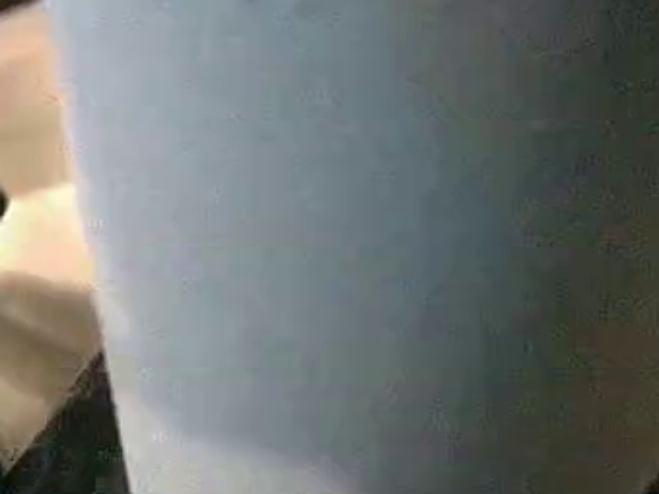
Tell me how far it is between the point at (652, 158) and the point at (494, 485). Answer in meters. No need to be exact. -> 0.03 metres
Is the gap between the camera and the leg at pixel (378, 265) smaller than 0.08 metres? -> yes
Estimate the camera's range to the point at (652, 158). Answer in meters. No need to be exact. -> 0.04 metres
